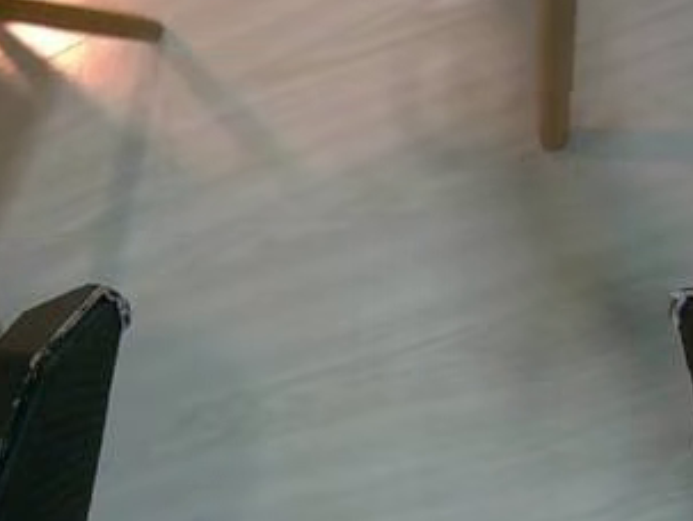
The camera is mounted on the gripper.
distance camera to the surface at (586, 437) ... 26 inches
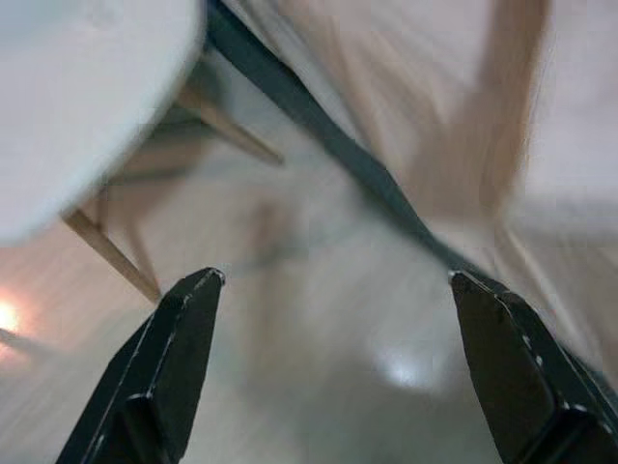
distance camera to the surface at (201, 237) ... 31 inches
